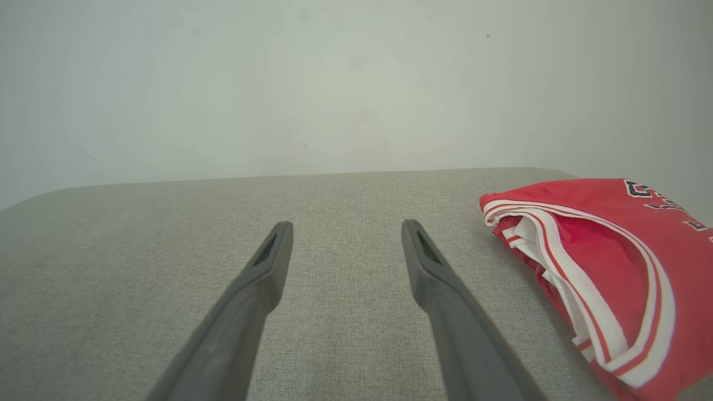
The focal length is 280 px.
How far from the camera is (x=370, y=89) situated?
1.861 feet

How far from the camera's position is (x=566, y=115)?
0.576 meters

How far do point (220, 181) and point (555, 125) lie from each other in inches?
27.43

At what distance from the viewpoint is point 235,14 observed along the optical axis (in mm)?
508

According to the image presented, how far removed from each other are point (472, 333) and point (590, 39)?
712 mm

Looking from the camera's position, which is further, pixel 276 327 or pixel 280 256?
pixel 276 327

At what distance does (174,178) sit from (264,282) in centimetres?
75.6

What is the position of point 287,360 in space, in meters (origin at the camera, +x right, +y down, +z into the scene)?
(-0.050, 0.100, 0.193)

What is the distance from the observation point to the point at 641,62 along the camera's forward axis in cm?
51.2

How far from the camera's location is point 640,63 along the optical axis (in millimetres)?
513

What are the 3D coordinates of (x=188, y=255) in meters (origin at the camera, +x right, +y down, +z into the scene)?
(-0.180, 0.038, 0.288)

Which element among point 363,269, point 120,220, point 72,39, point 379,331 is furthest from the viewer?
point 72,39

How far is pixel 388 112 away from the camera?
589mm

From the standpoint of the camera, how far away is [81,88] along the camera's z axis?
0.582 metres

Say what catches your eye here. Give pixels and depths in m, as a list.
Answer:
- garment (612, 279): 0.184 m

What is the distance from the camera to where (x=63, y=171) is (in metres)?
0.686

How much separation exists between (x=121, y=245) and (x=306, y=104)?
1.404ft

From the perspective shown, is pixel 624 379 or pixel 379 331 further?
pixel 379 331
